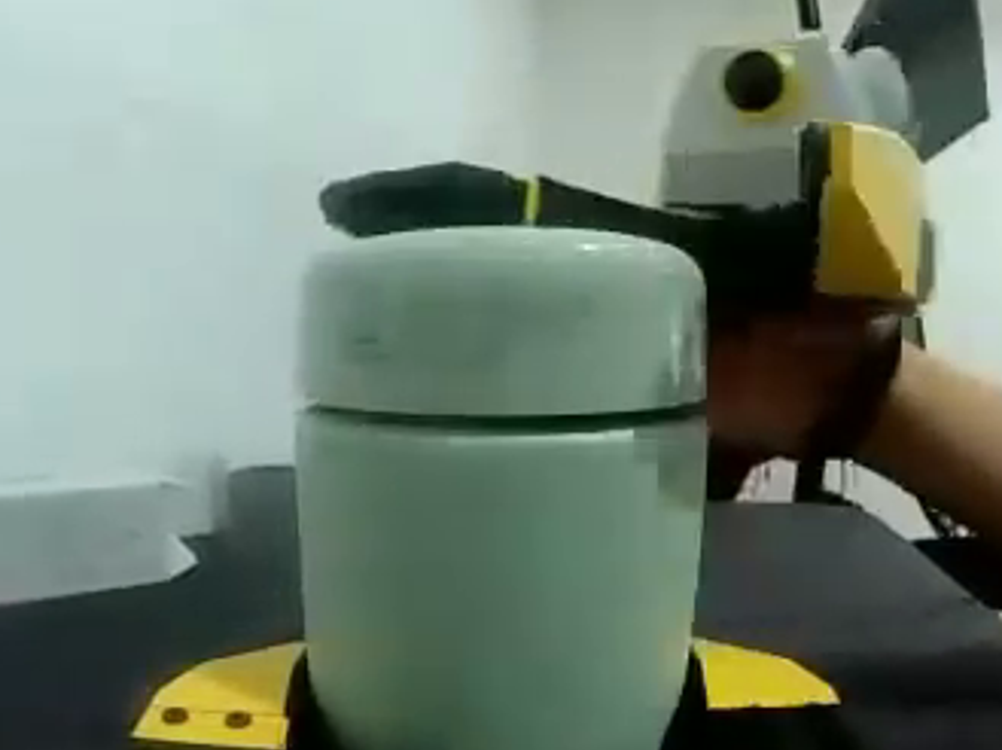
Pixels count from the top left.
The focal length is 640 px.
the lid broader than 0.01 m
(yes/no) Yes.
Tell me how long the lid is, end to end. Answer in meters. Approximately 0.050 m.
Please tell me the depth of the lid as seen from the camera. Answer in meters. Approximately 0.069 m.
